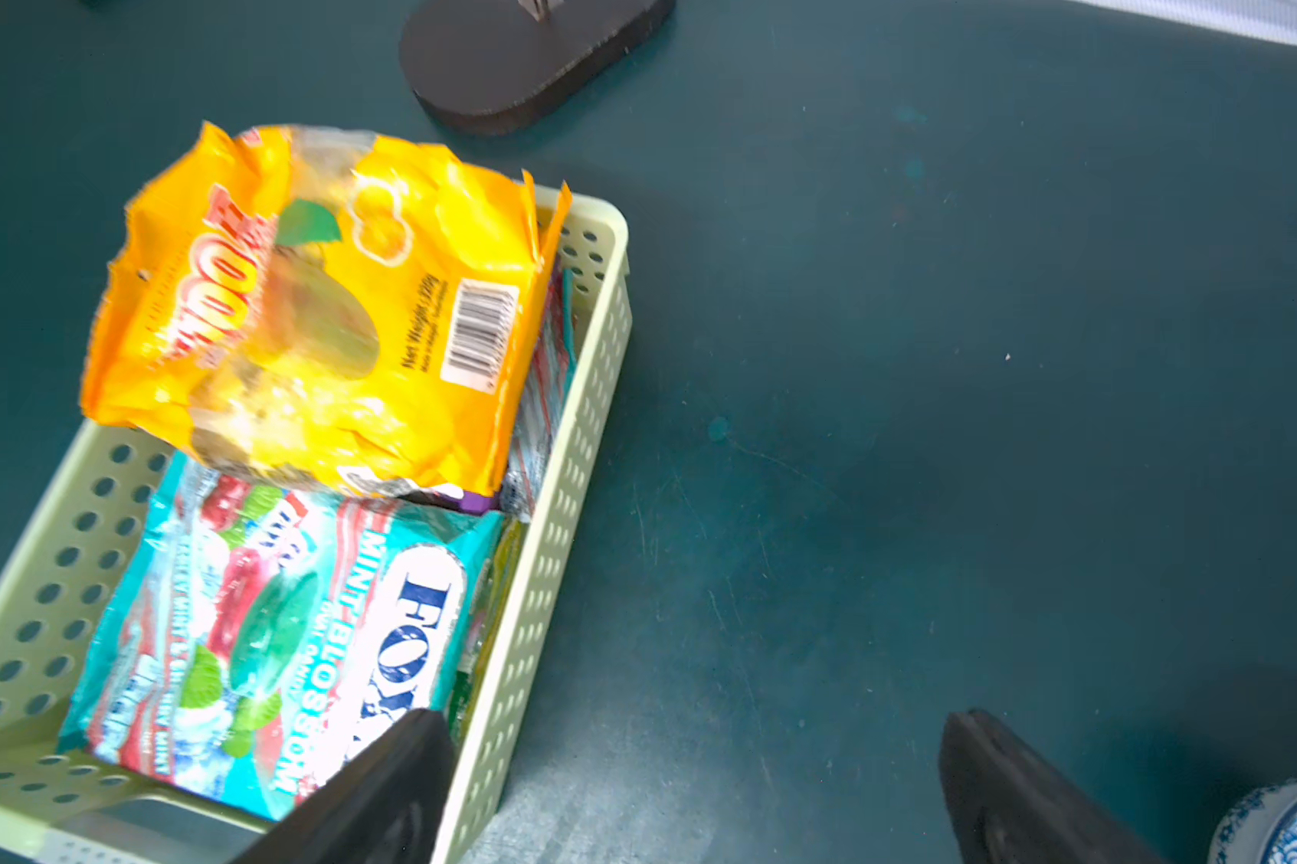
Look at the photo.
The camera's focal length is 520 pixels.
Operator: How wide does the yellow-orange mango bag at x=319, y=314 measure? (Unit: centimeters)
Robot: about 18.5 cm
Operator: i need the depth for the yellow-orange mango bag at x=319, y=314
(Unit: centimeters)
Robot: about 20.1 cm
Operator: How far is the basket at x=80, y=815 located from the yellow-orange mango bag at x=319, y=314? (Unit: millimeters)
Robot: about 197 mm
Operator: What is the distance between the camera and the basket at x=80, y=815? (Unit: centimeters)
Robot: about 19.5 cm
